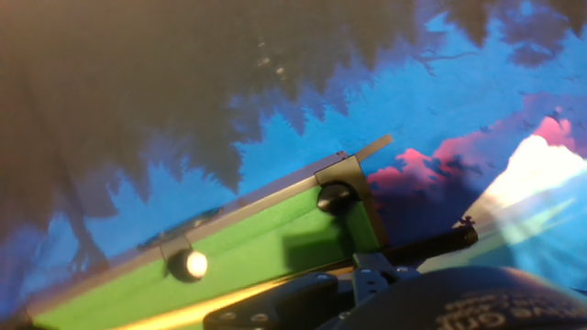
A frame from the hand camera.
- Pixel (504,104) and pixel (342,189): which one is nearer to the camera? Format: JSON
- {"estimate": "pixel (342,189)"}
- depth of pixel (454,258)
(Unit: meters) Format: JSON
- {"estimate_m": 0.442}
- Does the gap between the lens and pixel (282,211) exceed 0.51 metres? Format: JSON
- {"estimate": false}
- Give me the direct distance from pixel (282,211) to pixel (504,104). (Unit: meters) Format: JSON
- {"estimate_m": 0.253}
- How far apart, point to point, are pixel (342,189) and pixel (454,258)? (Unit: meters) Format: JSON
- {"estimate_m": 0.169}
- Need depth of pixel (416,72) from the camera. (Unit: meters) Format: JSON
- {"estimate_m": 0.415}
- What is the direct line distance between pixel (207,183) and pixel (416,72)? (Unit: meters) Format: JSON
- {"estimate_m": 0.238}
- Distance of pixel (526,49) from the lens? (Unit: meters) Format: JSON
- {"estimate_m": 0.415}
